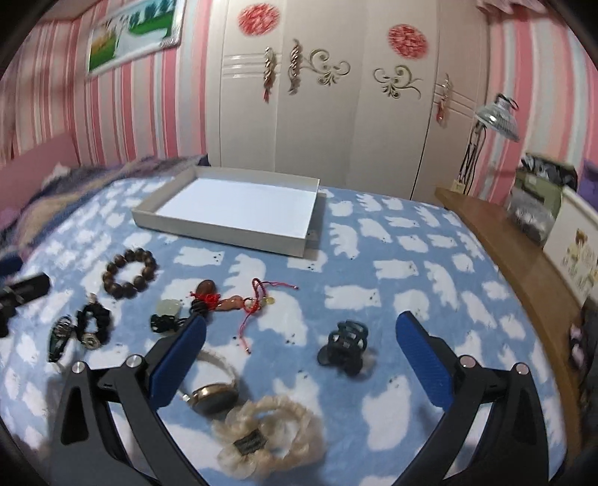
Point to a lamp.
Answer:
(497, 116)

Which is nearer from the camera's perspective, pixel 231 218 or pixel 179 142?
pixel 231 218

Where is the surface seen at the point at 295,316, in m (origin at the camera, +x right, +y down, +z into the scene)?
(-0.004, 0.083, 0.257)

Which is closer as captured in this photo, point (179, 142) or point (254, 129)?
point (254, 129)

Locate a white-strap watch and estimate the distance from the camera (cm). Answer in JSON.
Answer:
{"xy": [215, 393], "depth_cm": 14.6}

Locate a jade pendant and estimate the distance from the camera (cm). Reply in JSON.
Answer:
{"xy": [170, 308], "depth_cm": 23.6}

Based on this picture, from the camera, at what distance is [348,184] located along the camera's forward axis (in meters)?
1.262

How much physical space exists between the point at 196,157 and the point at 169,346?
5.646ft

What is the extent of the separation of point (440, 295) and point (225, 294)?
0.306 metres

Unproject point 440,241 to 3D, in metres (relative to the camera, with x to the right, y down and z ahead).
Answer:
(0.288, -0.008, 0.407)

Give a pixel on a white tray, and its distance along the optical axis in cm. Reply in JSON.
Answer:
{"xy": [224, 234], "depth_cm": 33.8}

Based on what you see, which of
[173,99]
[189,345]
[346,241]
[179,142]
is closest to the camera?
[189,345]

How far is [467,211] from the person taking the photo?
1.882 feet

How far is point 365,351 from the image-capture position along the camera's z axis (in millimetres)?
224

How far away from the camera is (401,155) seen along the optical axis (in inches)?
43.89

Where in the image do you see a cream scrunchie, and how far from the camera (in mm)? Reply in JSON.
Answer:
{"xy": [269, 437], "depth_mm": 139}

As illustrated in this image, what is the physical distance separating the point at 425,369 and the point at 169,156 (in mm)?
2288

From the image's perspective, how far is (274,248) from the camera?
1.115 feet

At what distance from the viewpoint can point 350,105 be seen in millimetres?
1002

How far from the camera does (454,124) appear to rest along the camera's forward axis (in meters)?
0.960

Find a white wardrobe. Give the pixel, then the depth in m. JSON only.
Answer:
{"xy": [336, 112], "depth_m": 1.029}

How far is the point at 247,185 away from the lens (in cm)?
53.5

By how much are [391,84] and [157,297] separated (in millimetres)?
1288
